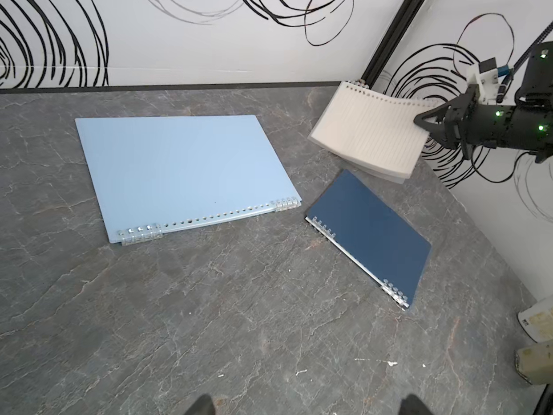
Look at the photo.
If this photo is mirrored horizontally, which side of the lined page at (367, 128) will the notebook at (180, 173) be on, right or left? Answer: right
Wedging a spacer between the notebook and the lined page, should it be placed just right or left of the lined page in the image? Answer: left
